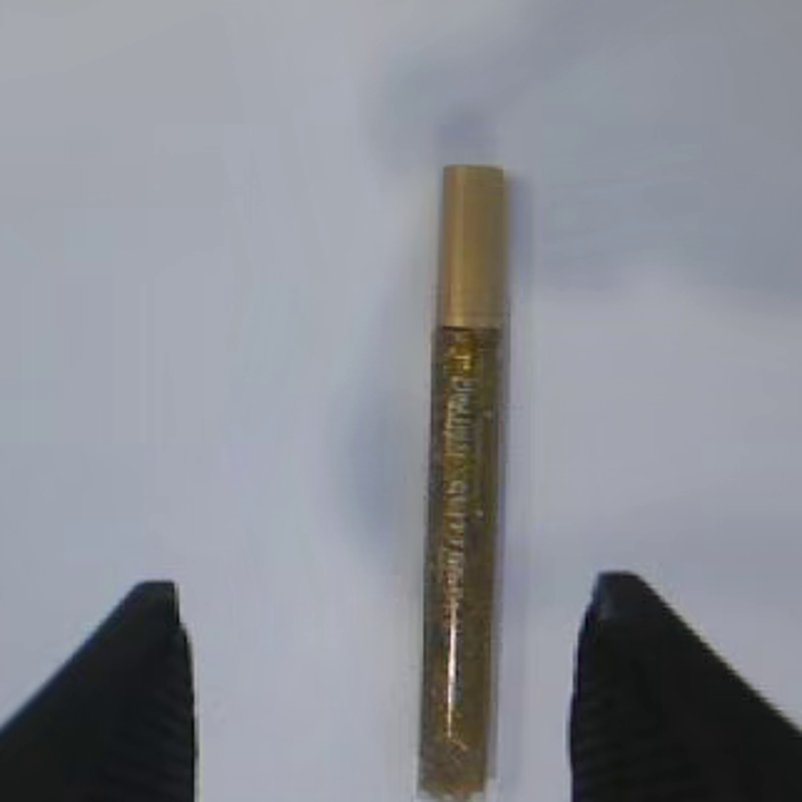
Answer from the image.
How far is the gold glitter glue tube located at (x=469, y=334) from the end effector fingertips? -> I'd put it at 12.8 centimetres.
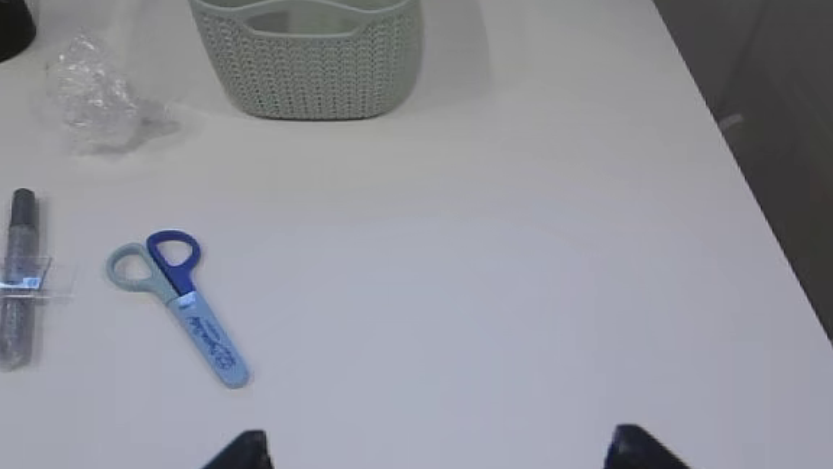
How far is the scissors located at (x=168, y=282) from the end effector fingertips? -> I'd put it at 33.5 centimetres.
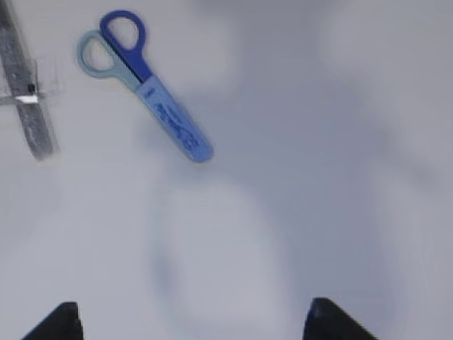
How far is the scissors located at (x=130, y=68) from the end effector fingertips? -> I'd put it at 25.9 centimetres.
